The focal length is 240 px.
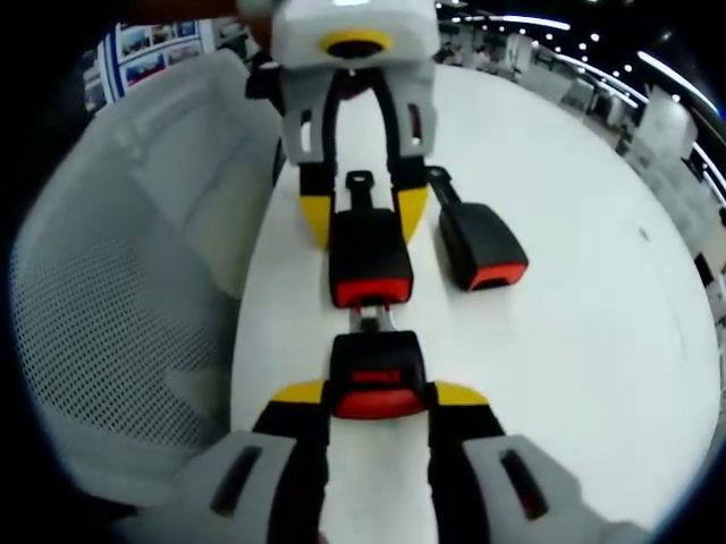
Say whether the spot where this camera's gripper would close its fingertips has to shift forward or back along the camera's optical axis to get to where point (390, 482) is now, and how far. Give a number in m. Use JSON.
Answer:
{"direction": "back", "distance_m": 0.025}

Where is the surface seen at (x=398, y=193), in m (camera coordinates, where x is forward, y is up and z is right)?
(0.153, 0.057, 0.019)

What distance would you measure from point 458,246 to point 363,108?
0.376 meters

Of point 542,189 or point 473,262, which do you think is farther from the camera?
point 542,189

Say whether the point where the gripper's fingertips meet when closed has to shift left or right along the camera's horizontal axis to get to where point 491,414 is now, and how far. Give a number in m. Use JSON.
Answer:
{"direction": "right", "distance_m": 0.042}

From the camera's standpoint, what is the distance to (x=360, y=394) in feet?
0.360

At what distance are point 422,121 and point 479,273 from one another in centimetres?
10.3

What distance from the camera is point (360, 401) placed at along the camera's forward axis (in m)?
0.110

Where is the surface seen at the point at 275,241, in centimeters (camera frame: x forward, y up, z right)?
(19.0, 3.1, -8.0)

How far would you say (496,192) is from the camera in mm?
229

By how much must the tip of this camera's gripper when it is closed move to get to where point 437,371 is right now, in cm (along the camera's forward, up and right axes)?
(1.0, 0.5, 3.7)

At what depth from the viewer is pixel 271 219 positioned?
8.09 inches

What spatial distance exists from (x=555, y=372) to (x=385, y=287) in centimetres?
14.2

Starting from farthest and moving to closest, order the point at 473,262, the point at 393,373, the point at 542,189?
the point at 542,189 > the point at 473,262 > the point at 393,373

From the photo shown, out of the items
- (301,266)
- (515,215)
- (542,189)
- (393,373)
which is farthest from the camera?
(542,189)

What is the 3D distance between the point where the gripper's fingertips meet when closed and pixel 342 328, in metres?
0.045

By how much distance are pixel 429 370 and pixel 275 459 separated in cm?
10.8

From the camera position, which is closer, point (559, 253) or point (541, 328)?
point (541, 328)

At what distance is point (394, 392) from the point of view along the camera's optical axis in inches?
4.35

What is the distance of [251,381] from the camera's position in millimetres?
131

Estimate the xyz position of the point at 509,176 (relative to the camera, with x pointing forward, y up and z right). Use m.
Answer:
(0.251, 0.132, 0.179)

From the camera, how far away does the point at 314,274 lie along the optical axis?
173 mm

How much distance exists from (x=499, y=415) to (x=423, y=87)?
0.209m

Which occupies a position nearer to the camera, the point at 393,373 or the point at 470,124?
the point at 393,373

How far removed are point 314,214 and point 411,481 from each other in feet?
0.594

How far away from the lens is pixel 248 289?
0.166 metres

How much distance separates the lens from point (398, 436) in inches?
4.55
